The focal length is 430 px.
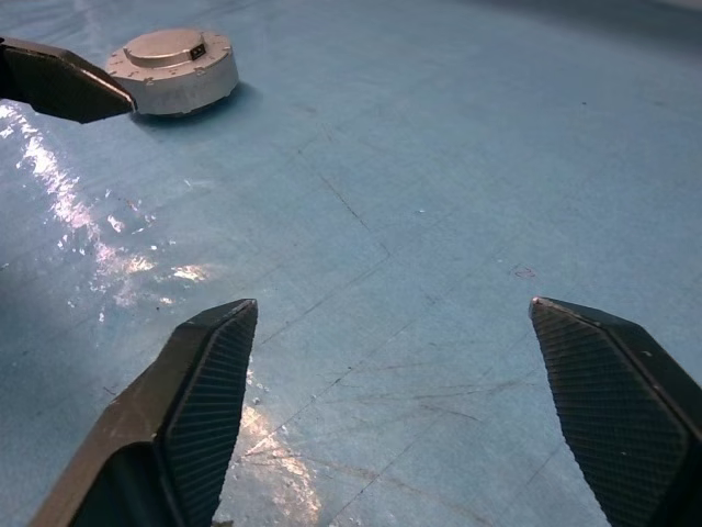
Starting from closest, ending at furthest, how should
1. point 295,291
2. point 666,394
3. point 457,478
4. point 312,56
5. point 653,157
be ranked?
point 666,394, point 457,478, point 295,291, point 653,157, point 312,56

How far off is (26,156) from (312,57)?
9.75 inches

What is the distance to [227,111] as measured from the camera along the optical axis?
342mm

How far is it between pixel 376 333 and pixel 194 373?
13.0cm

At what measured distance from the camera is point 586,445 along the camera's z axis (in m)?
0.080

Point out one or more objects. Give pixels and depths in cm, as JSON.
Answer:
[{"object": "lid", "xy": [167, 45], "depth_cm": 31.8}]

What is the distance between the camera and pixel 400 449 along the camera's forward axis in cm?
16.1

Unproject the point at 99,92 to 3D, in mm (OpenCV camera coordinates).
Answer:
(-101, -71, 177)

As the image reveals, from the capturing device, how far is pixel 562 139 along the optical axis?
0.290m

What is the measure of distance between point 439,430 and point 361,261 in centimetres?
9.2

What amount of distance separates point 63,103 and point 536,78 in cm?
33.5

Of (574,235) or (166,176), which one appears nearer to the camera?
(574,235)

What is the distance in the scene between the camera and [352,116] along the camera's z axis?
32.7 centimetres

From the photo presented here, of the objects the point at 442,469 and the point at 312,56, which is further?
the point at 312,56

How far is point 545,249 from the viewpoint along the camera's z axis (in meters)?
0.224

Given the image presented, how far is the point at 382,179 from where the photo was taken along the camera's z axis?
0.271m

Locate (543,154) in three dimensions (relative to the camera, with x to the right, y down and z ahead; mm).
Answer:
(129, -71, 280)

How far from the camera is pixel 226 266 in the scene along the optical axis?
227 millimetres
